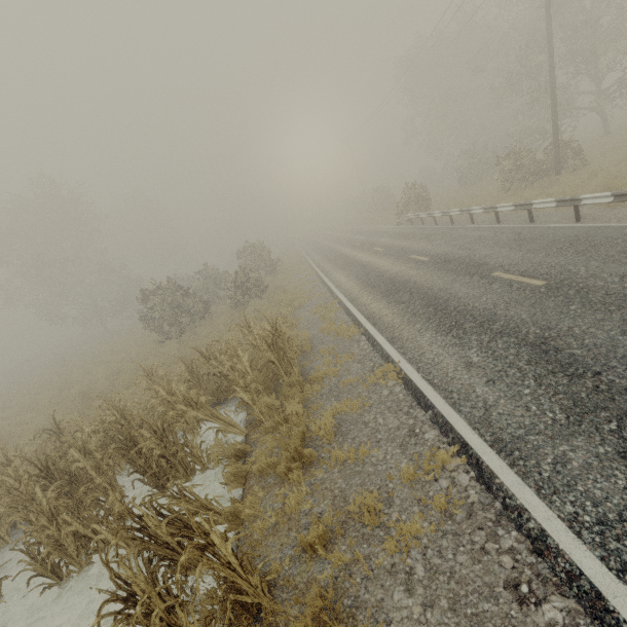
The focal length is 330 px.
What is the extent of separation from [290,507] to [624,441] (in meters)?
4.02

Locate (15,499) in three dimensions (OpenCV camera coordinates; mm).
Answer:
(-6180, 3858, 6841)

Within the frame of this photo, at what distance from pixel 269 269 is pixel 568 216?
2073cm

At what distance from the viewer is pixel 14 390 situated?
25509 mm

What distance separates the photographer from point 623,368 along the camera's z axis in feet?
14.0

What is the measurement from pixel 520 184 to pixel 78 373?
30.3 m

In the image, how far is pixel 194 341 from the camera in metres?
15.5

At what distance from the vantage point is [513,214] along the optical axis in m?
15.2

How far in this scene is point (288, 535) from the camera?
4.34 meters

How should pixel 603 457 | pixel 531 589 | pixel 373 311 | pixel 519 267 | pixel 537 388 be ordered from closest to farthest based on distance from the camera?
pixel 531 589, pixel 603 457, pixel 537 388, pixel 519 267, pixel 373 311

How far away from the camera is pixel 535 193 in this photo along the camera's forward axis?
612 inches

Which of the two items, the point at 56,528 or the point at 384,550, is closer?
the point at 384,550

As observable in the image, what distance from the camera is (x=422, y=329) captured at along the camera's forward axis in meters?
7.73

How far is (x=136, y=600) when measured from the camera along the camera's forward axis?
362 cm

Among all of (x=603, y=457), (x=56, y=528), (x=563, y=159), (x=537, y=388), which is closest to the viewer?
(x=603, y=457)

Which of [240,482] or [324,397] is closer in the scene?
[240,482]

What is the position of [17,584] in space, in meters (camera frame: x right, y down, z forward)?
(-5.63, 5.17, 6.26)

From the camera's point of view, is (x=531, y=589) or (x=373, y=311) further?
(x=373, y=311)

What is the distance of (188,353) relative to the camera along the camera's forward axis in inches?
577

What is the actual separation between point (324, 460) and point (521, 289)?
5.82 metres

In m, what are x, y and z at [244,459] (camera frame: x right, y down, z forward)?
(-1.40, 2.96, 6.63)
